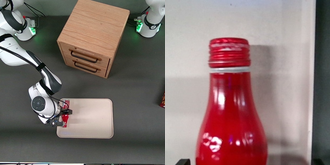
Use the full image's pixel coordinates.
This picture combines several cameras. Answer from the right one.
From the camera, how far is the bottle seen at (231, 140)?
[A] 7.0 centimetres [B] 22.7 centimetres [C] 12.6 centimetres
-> C
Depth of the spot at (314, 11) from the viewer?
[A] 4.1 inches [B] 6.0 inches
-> B
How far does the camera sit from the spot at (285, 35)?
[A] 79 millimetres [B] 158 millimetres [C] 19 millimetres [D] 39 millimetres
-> B
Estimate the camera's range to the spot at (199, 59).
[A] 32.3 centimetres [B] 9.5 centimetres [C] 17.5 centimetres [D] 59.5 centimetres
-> C
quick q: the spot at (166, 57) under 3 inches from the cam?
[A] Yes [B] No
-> B
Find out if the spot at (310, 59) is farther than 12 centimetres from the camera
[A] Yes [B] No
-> A
